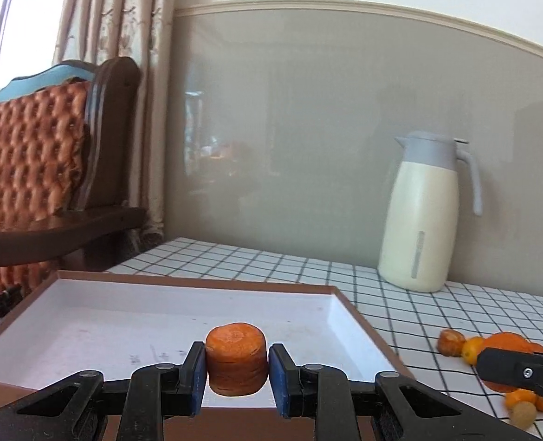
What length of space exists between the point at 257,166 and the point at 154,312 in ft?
1.43

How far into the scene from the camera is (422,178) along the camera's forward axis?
21.24 inches

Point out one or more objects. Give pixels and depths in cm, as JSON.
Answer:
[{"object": "orange carrot chunk", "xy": [235, 356], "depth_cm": 13.0}]

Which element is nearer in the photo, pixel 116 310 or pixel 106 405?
pixel 106 405

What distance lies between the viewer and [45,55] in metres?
0.97

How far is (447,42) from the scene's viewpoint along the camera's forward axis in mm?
606

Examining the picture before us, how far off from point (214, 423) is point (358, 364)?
178mm

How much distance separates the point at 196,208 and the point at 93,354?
522 mm

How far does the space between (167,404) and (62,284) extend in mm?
326

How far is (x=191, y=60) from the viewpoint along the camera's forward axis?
727 millimetres

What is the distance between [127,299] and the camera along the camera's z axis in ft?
1.17

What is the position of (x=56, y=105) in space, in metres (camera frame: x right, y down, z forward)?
(-0.448, -0.266, 0.614)

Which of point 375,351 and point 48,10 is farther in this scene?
point 48,10

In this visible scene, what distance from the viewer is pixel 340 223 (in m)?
0.70

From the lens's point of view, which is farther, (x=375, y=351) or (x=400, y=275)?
(x=400, y=275)

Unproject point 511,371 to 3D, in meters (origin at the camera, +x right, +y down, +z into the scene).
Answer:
(0.122, 0.068, 0.129)

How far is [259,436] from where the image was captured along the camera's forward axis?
0.595 ft

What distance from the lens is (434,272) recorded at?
54.4 centimetres
